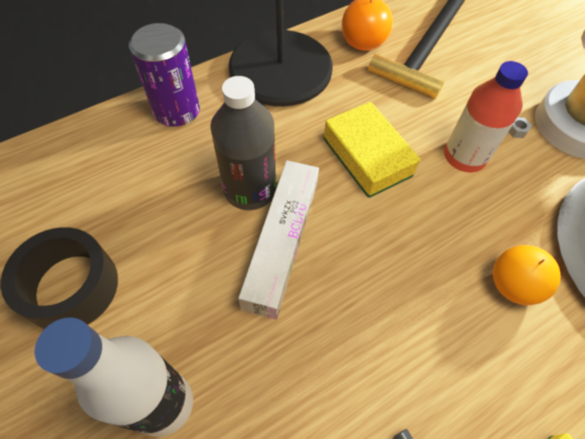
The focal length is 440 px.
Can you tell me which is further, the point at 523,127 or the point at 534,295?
the point at 523,127

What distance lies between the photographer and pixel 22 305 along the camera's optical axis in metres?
0.441

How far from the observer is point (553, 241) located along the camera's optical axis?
541 millimetres

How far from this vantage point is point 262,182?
0.513m

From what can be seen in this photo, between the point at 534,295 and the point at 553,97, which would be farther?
the point at 553,97

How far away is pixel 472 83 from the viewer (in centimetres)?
67.4

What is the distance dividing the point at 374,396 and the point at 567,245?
0.959 ft

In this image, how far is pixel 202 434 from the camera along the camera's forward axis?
0.429m

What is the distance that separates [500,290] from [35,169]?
1.935 ft

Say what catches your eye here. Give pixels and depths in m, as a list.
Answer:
- hammer (418, 57): 0.665 m
- bottle (486, 118): 0.509 m
- can (165, 74): 0.537 m
- sponge (370, 149): 0.559 m

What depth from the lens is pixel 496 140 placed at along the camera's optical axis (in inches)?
21.15

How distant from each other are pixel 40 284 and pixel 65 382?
119mm

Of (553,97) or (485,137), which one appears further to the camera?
(553,97)

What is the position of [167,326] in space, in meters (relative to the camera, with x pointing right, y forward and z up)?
(-0.135, 0.481, -0.116)

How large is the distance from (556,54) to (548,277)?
442 mm

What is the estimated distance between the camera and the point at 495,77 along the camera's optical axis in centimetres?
49.0

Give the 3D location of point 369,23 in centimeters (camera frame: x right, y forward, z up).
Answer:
(11.3, 64.9, 28.7)

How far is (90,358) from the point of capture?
0.245 meters
